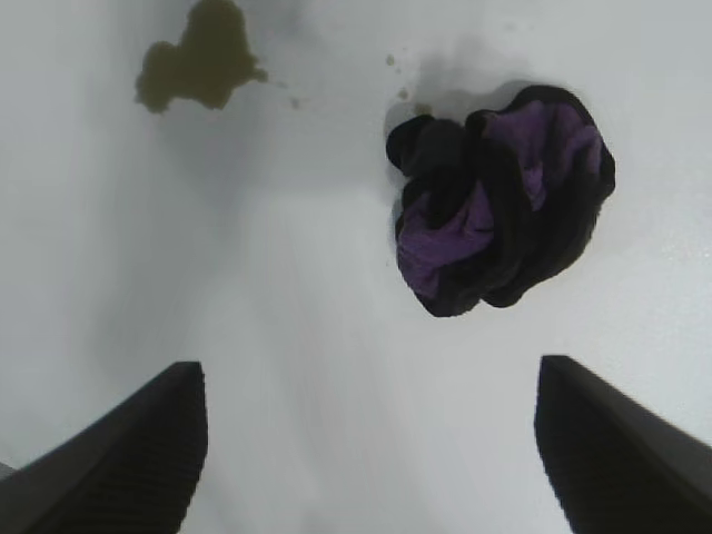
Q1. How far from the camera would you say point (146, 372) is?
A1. 32.6 cm

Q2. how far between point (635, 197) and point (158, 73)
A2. 22.9 cm

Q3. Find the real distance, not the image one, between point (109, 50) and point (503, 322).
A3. 23.5 cm

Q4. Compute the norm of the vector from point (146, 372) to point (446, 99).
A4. 22.2 cm

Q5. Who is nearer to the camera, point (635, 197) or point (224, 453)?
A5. point (635, 197)

